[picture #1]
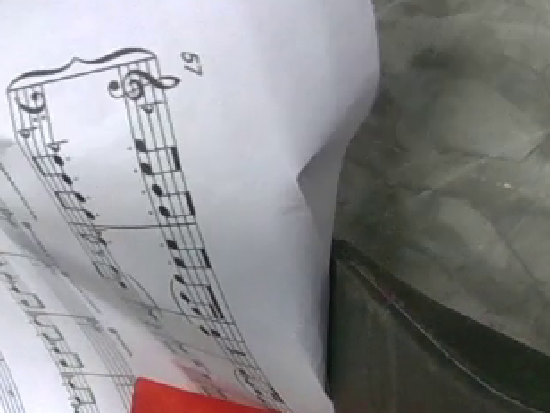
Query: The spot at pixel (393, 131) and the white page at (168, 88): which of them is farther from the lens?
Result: the spot at pixel (393, 131)
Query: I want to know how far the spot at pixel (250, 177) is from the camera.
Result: about 0.12 m
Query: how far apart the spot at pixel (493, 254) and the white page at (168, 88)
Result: about 0.08 m
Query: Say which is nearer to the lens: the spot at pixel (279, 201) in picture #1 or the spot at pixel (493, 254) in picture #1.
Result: the spot at pixel (279, 201) in picture #1
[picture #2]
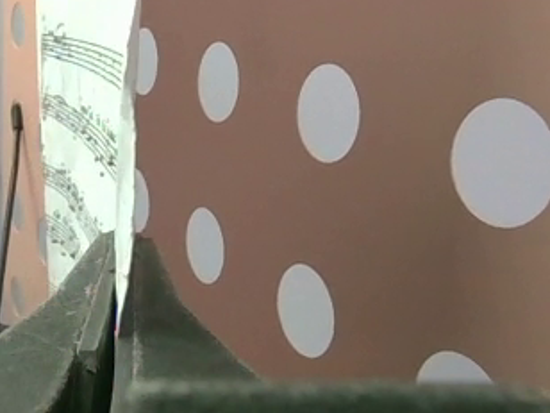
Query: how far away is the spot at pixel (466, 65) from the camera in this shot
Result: about 0.13 m
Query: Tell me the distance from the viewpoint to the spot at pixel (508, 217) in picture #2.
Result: about 0.13 m
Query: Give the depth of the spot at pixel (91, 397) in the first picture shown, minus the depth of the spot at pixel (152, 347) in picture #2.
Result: 0.10 m
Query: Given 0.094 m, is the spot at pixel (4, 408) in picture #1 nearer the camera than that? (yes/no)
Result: no
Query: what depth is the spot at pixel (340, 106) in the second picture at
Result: about 0.16 m
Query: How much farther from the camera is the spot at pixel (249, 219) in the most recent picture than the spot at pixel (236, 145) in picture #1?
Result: 0.07 m
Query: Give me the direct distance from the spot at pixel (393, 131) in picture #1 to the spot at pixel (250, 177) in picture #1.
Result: about 0.05 m
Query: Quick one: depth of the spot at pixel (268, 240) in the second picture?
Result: about 0.18 m
